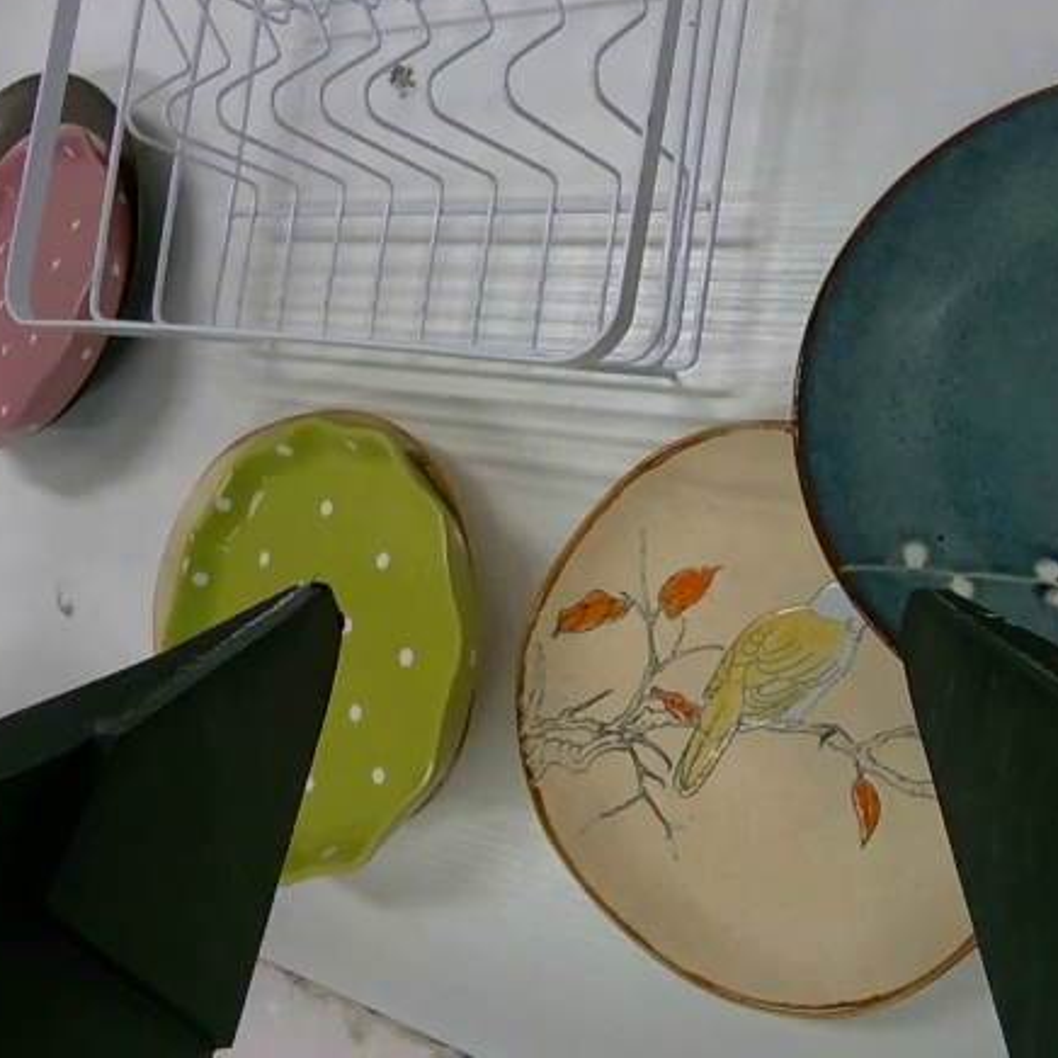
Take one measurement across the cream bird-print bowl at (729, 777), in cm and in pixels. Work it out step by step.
Actual span ≈ 19.5 cm
Edges: (607, 496), (844, 1012)
Span in the image = √((844 − 607)² + (1012 − 496)²) = 568 px
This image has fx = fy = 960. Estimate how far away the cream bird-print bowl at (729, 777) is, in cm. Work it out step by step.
Distance from the camera = focal length × actual span ÷ span in the image = 960 × 19.5 ÷ 568 = 33.0 cm
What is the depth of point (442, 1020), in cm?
40.8
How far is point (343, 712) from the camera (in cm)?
40.6
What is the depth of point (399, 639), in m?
0.394
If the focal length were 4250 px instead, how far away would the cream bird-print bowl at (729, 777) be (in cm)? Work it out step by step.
Distance from the camera = focal length × actual span ÷ span in the image = 4250 × 19.5 ÷ 568 = 145.9 cm
